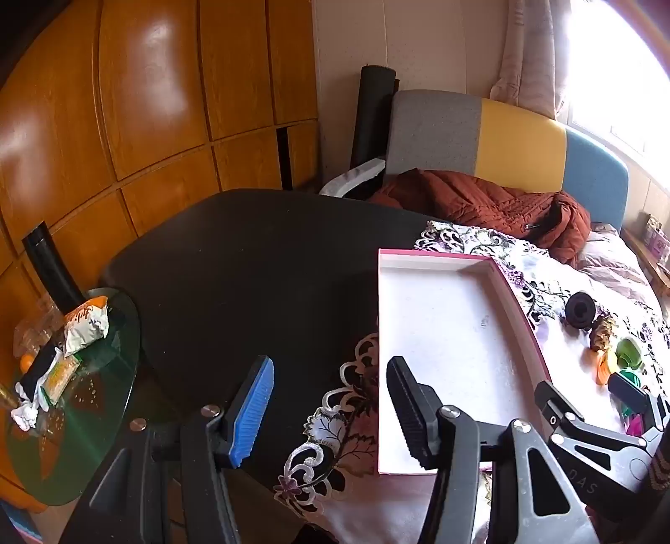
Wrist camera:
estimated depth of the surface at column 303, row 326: 30.8 centimeters
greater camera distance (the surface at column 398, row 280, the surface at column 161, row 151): the surface at column 161, row 151
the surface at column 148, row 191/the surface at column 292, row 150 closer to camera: the surface at column 148, row 191
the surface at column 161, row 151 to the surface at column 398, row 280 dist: 80.2 centimeters
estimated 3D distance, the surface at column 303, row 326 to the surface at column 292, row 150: 112.2 centimeters
